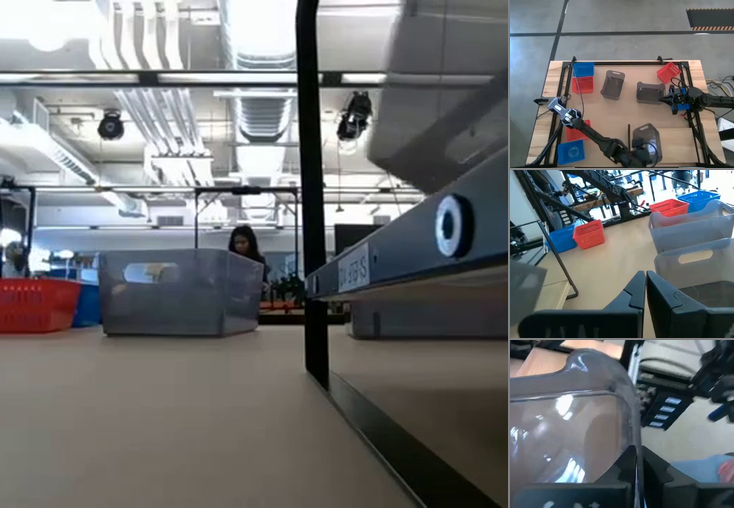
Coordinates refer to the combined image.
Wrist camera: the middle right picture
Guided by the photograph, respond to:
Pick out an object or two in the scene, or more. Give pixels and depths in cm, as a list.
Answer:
- red basket [590, 235]: 57.1 cm

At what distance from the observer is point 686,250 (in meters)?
0.241

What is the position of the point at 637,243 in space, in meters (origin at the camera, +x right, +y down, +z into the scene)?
(0.053, -0.035, 0.502)

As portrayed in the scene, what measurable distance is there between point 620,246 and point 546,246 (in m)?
0.366

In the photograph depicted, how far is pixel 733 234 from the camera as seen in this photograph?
37.6 centimetres

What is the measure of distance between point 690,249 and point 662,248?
0.475 ft

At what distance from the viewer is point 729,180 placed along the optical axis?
128.85 inches

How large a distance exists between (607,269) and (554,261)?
247 mm

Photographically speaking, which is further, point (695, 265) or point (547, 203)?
point (547, 203)

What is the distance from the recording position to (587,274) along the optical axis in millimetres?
424

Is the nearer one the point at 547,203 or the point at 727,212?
the point at 727,212

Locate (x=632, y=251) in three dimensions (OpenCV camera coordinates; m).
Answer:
(0.034, -0.006, 0.461)

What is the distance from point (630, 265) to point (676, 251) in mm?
173

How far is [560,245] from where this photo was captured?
0.624m

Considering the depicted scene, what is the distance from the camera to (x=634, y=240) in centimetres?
53.2

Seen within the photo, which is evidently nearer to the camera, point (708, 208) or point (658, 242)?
point (658, 242)

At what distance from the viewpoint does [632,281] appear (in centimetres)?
8.5

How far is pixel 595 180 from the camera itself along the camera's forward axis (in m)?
0.551
